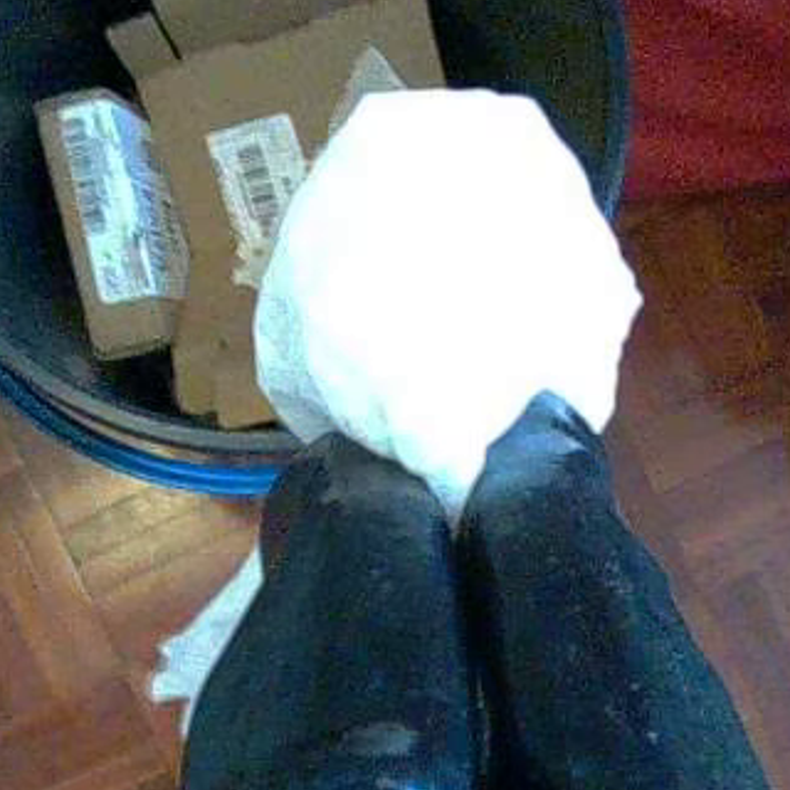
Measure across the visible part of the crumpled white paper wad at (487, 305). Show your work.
Physical span ≈ 3.4 cm
Edge pixels: (288, 207), (618, 369)
Span in the image = √((618 - 288)² + (369 - 207)²) = 368 px
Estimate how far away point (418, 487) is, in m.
0.070
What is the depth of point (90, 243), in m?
0.502
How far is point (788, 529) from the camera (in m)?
0.724
